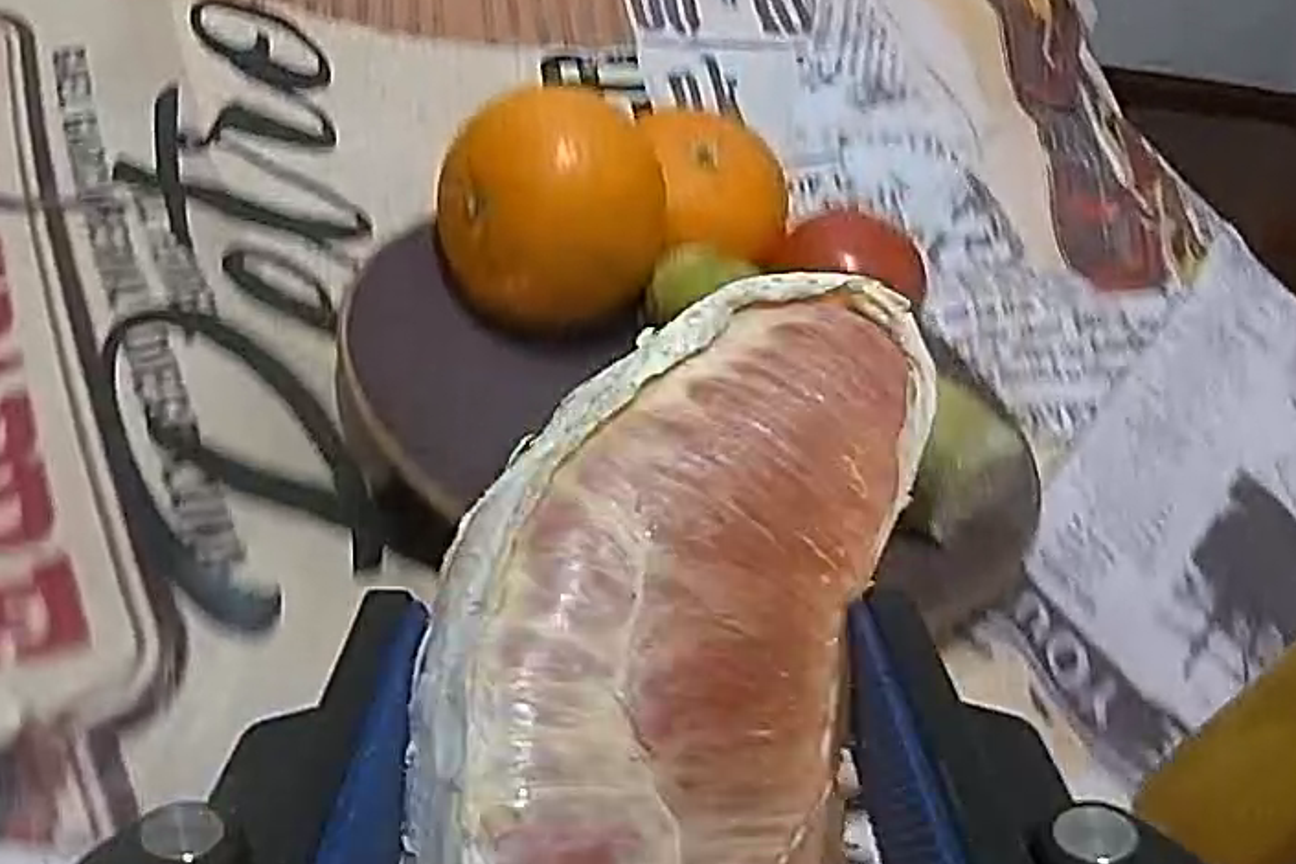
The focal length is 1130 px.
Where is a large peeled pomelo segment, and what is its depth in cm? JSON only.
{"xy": [625, 809], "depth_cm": 9.1}
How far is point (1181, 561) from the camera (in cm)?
32.0
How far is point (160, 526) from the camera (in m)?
0.236
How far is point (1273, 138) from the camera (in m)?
1.985
